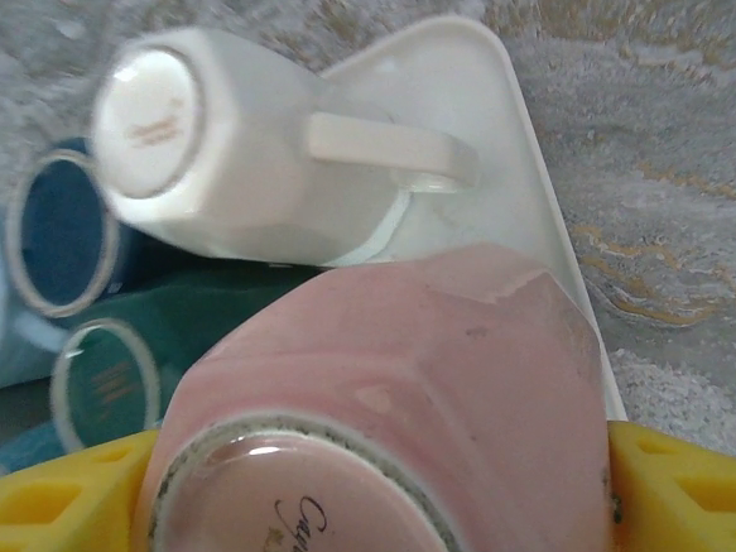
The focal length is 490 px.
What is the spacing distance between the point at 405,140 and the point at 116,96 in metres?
0.09

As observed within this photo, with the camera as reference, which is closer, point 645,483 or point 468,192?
point 645,483

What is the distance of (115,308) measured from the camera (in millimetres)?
150

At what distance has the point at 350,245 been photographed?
0.691ft

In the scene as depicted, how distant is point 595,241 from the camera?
0.20 meters

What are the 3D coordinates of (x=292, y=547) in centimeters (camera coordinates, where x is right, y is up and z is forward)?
(-1.1, -3.9, 7.2)

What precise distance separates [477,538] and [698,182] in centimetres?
17.4

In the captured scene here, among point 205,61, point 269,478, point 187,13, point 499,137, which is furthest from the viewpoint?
point 187,13

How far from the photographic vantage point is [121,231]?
190 millimetres

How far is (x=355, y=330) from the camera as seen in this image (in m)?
0.07

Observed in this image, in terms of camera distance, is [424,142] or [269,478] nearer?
[269,478]

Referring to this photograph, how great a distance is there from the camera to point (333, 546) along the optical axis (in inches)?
2.72

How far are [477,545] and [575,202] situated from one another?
167mm

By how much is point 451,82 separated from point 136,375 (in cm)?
17.3

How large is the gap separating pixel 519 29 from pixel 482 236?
3.59 inches

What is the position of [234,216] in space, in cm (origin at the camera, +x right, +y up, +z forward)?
(-4.1, 1.8, 15.0)

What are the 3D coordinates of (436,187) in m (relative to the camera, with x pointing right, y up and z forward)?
(0.029, 0.037, 0.207)

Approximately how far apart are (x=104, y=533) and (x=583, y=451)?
0.07 meters

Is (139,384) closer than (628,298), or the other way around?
(139,384)

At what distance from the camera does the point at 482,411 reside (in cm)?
6.9

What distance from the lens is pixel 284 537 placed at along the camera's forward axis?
0.237 ft

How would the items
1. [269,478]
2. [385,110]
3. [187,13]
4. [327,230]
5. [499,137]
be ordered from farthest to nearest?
1. [187,13]
2. [385,110]
3. [499,137]
4. [327,230]
5. [269,478]

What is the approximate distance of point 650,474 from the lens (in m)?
0.07
